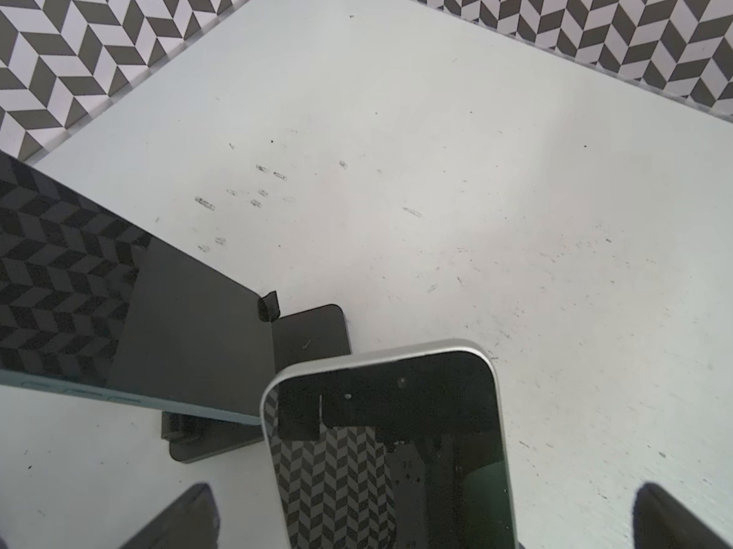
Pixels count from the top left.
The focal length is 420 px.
1. Could you tell me how far to the left or right the white-edged phone at x=393, y=478 is from the fingers? Tell me briefly.
About 0.2 inches left, I think.
2. Looking down from my wrist, is the black rectangular stand at x=313, y=332 off to my left? Reply YES or NO.
YES
3. Measured only along the gripper's pointing direction, how far away from the fingertips is the white-edged phone at x=393, y=478? Tell me briefly.
1.2 inches.
4. What forward advance puts the fingertips level with the black rectangular stand at x=313, y=332? Tell me briefly.
6.7 inches along the approach axis.
